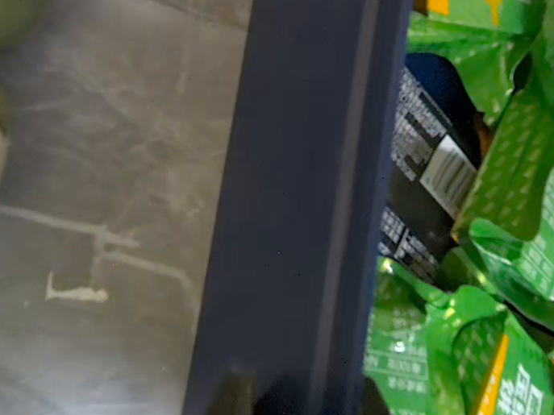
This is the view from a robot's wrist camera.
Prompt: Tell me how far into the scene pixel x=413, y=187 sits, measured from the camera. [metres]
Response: Around 0.142 metres.

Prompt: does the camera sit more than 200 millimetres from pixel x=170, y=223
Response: no

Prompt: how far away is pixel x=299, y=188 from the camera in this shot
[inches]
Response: Close to 3.9 inches.

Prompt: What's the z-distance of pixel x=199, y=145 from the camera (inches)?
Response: Pixel x=199, y=145 sits about 5.2 inches away.

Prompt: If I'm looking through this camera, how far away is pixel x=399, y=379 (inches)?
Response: I'd say 5.3 inches.

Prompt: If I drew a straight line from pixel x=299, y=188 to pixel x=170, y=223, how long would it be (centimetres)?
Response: About 4.3 centimetres.

